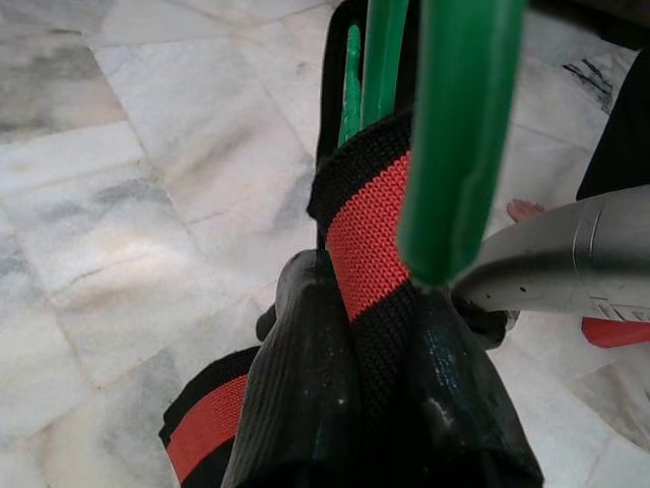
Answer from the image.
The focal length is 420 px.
The spot at (x=562, y=257) sits 32.7cm from the camera.
The spot at (x=626, y=314) sits 31.4cm from the camera.
Measured from the camera, the spot at (x=165, y=90) is 95.8cm away.
The spot at (x=226, y=222) has a depth from the camera of 85.6cm.
The camera depth at the spot at (x=104, y=32) is 99.6cm.
